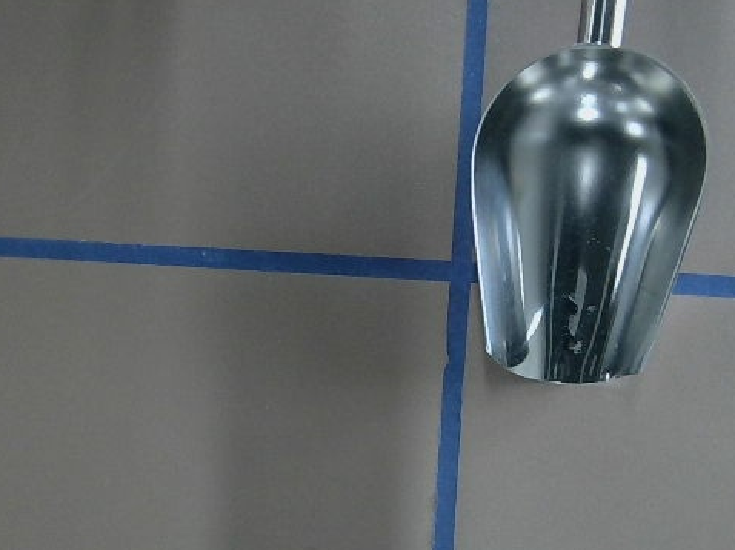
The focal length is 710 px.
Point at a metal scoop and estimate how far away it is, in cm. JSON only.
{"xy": [586, 212], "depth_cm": 30.2}
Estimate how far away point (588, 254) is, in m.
0.305
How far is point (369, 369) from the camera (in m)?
0.342
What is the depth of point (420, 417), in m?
0.340
